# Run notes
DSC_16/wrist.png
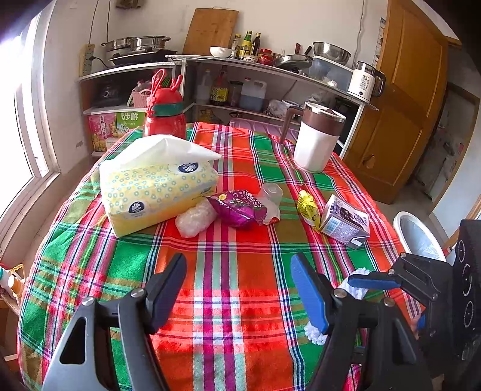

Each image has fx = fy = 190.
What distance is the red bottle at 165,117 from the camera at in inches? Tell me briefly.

Depth: 10.0 inches.

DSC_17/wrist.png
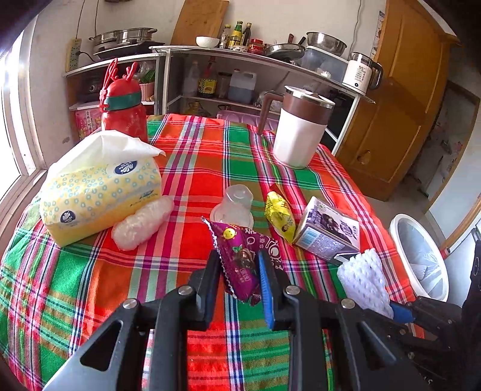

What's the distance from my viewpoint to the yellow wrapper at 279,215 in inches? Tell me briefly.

Approximately 7.0 inches.

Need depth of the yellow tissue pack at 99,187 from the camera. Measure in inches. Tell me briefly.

Around 5.1 inches.

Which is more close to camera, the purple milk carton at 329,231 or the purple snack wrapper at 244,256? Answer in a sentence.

The closer one is the purple snack wrapper.

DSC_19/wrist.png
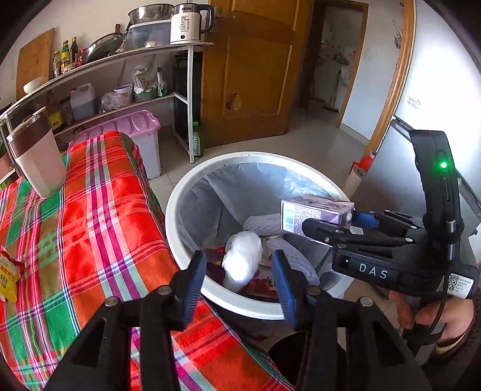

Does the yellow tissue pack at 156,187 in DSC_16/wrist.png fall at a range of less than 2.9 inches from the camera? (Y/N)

N

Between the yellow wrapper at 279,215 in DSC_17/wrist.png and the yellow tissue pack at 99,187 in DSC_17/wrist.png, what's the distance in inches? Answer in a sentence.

I'd say 6.8 inches.

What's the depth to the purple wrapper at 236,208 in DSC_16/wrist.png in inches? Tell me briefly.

About 7.5 inches from the camera.

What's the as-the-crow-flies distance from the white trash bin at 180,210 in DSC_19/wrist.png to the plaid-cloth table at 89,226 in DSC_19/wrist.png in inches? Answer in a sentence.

My estimate is 4.5 inches.

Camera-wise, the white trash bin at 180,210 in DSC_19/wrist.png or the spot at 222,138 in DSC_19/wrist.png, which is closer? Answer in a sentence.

It's the white trash bin at 180,210 in DSC_19/wrist.png.

